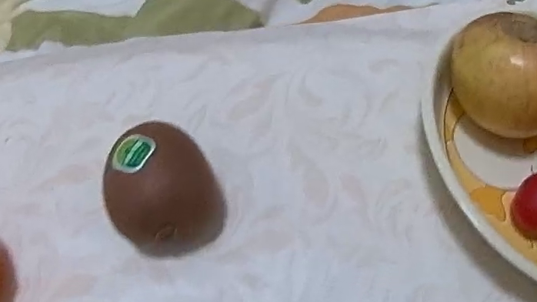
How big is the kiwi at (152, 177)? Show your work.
Actual span ≈ 6.5 cm
Endpoints: (128, 129), (190, 252)
Span in the image = sqrt((190 - 128)^2 + (252 - 129)^2) = 138 px
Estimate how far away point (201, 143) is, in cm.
24.9
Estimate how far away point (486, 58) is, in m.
0.22
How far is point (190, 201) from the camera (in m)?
0.20
